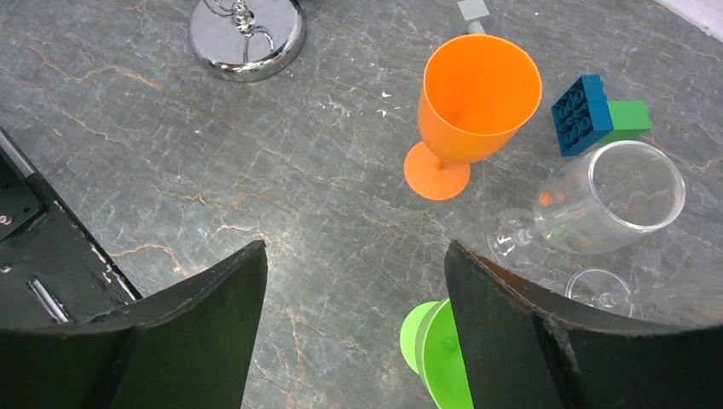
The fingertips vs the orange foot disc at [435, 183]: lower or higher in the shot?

The fingertips are lower in the shot.

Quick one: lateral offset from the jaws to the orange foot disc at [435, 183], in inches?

I'd say 3.4 inches to the right.

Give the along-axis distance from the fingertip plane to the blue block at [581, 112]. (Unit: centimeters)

Still 23.6 centimeters.

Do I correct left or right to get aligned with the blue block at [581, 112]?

The answer is right.

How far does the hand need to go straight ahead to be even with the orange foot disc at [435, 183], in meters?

About 0.196 meters along the axis.

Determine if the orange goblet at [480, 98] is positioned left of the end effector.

No.

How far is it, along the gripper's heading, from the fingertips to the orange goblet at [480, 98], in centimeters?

The orange goblet at [480, 98]: 19.2 centimeters.

